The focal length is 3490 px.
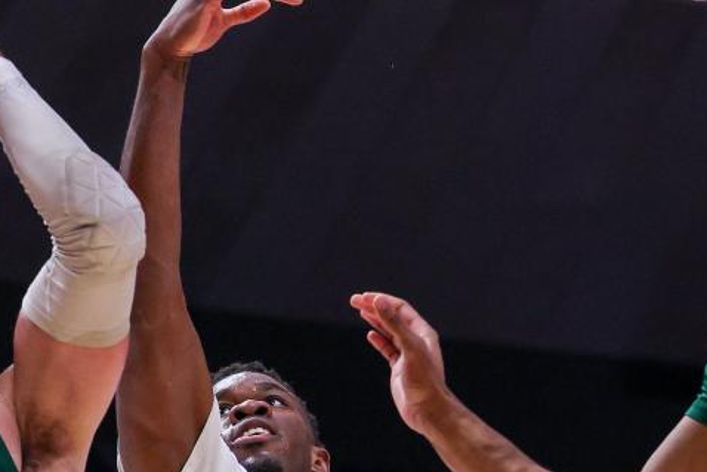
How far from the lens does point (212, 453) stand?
745 cm

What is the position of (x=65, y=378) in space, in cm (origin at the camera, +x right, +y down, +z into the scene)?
(-52, 26, 628)

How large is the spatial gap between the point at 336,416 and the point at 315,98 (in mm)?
2346

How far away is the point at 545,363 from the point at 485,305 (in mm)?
650

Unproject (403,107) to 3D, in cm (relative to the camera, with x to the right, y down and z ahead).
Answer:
(31, -80, 2186)

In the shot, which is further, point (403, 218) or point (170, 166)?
point (403, 218)

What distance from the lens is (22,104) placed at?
622 centimetres

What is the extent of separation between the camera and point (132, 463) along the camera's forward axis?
7.57 m

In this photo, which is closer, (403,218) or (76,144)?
(76,144)

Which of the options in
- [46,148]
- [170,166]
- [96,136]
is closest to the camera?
[46,148]

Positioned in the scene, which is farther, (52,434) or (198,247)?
(198,247)

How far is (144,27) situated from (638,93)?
326 cm

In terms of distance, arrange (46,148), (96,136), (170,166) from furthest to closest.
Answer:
(96,136)
(170,166)
(46,148)

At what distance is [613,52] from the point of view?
22.0 meters

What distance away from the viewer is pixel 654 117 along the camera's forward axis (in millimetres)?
22237

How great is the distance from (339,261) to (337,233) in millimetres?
200

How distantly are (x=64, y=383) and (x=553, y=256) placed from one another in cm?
1662

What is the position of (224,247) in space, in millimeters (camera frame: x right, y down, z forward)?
(-823, 75, 22219)

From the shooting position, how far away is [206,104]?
70.9 feet

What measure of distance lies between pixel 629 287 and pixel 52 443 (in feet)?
55.4

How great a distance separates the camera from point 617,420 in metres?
23.2

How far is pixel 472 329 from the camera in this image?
2281 centimetres

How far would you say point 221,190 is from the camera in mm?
22060
